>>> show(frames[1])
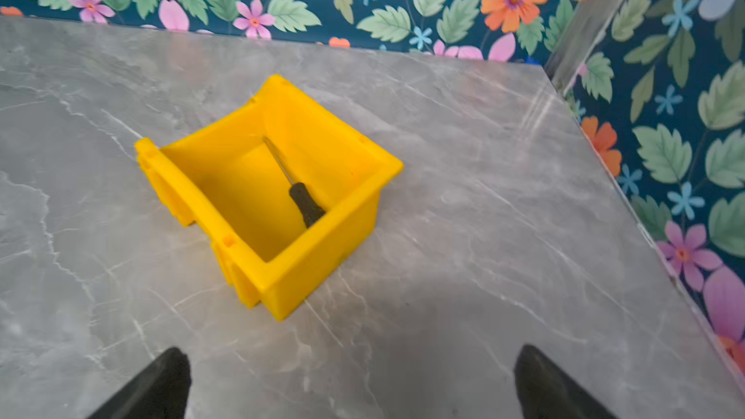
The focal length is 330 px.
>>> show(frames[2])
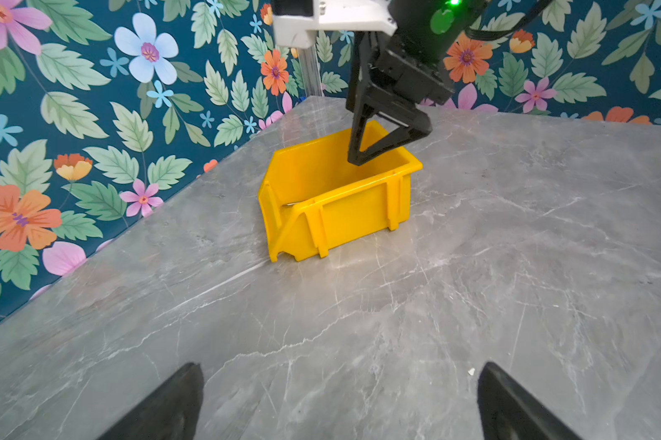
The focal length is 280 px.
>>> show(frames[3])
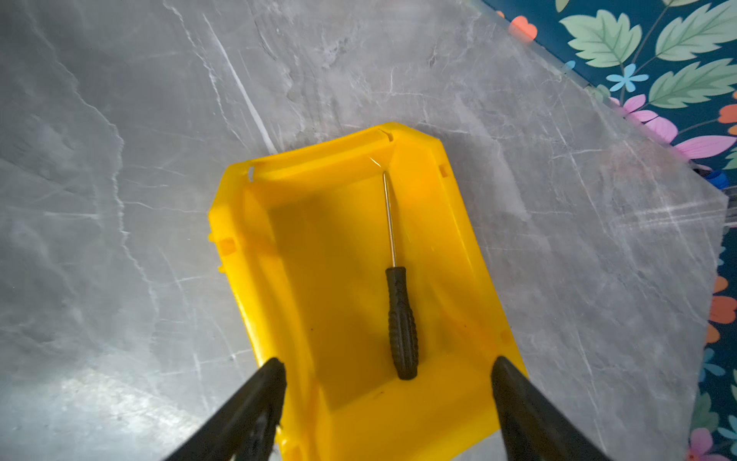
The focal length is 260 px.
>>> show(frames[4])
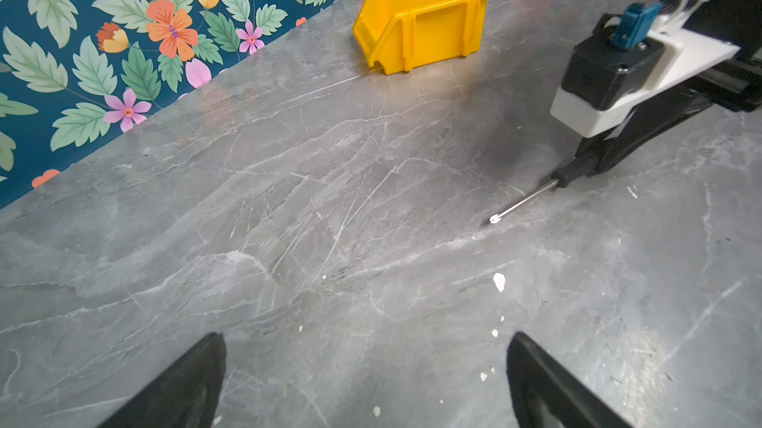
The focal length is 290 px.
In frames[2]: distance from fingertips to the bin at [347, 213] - 224 millimetres
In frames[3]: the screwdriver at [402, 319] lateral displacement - Right: 19 millimetres
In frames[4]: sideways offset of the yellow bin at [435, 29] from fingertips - Right: 95 millimetres
